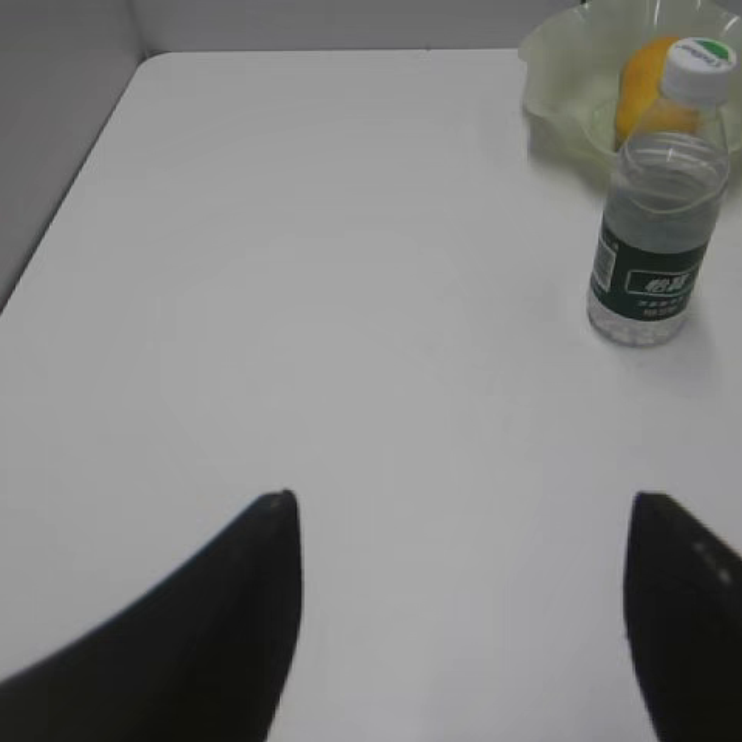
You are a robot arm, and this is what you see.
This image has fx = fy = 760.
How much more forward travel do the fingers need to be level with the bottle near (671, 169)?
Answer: 10.6 in
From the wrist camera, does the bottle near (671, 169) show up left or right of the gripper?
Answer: right
